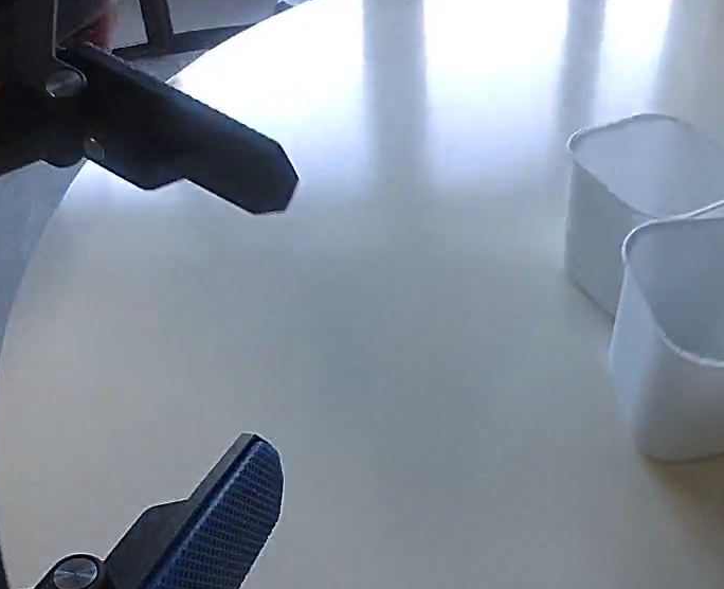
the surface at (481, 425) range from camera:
21.3 cm.
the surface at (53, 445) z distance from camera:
22.6 cm.
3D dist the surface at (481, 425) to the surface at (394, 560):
5.6 cm.
